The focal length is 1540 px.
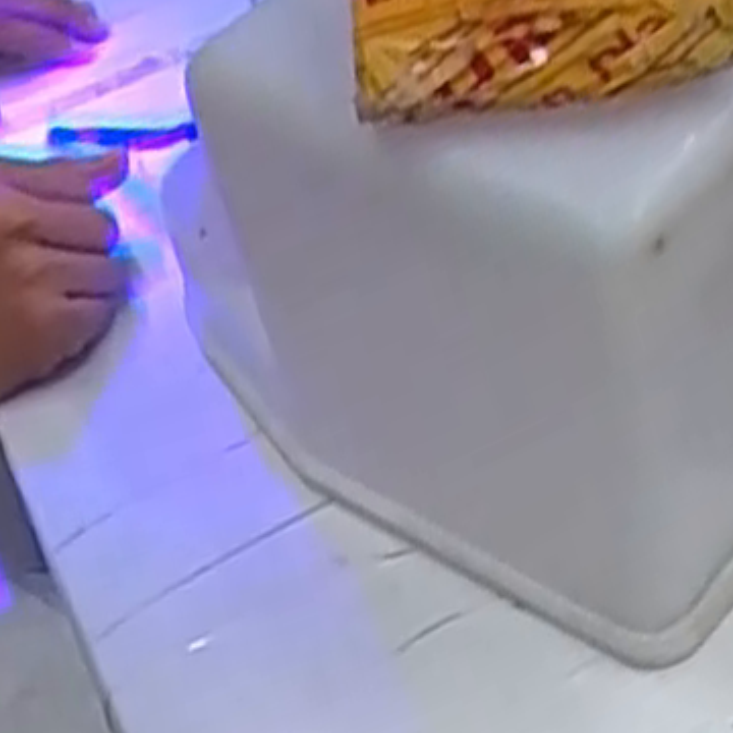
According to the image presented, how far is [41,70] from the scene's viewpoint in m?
0.752

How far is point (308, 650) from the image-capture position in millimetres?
474

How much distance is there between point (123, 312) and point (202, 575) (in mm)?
145

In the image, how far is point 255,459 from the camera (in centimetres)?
54.2

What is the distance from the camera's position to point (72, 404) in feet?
1.938

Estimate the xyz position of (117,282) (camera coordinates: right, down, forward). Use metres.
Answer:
(-0.096, -0.032, 0.613)

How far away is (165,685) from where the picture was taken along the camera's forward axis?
477 mm

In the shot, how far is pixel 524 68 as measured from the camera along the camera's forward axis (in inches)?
14.28

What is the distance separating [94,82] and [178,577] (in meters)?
0.332

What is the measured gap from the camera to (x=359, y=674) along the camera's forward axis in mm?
464

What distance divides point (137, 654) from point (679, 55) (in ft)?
0.832

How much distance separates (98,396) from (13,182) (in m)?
0.084

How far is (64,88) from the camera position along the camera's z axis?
75.6 cm

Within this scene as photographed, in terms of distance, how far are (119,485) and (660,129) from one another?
0.263 m

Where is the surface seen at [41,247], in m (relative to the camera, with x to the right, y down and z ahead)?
(-0.119, -0.043, 0.582)

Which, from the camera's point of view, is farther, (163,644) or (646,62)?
(163,644)

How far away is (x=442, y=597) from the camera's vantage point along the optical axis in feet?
1.568

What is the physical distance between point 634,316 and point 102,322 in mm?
285

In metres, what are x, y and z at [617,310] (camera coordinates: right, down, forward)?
(0.060, -0.013, 0.370)
